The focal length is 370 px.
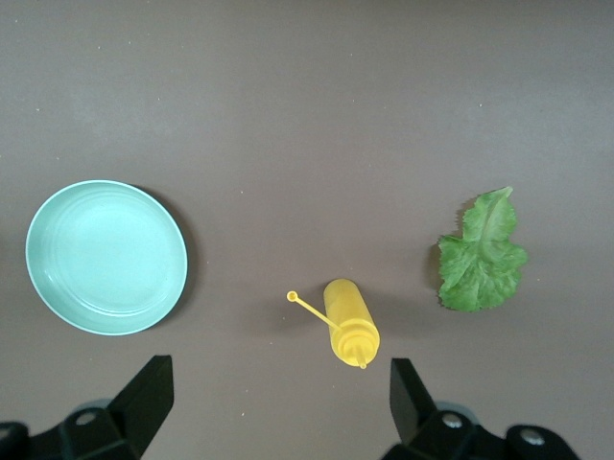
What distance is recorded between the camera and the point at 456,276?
1.544 feet

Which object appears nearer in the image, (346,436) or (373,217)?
(373,217)

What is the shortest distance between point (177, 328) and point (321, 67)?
0.39 metres

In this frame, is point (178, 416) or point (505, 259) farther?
point (178, 416)

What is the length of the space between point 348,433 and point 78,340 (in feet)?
1.31

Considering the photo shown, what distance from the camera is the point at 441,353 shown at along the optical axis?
51.2 centimetres

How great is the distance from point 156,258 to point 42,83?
250 millimetres

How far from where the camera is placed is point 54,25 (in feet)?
1.43

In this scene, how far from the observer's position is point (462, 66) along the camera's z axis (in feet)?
1.47

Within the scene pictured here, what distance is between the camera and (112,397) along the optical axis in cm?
51.6

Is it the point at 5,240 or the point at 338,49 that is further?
the point at 5,240

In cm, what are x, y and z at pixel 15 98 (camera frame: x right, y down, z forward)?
(-35.8, -16.3, 44.8)

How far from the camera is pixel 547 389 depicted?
52.4cm

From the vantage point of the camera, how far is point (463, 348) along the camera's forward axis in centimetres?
51.2

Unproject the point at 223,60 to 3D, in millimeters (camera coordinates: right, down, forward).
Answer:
(-104, -205, 444)

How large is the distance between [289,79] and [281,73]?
11 millimetres

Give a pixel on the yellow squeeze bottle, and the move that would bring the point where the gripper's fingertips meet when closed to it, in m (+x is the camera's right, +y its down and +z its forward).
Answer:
(349,331), offset (0.049, 0.035, 0.188)

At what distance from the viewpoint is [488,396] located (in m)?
0.53
